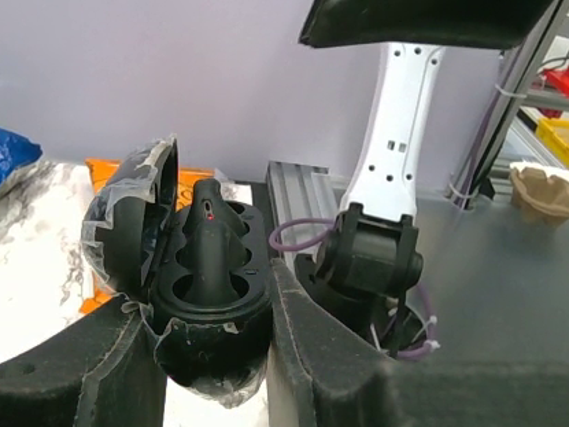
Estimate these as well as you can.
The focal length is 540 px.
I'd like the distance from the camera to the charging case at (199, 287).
10.2cm
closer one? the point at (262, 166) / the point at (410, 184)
The point at (410, 184)
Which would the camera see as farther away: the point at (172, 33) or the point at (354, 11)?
The point at (172, 33)
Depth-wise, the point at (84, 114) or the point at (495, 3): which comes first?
The point at (495, 3)
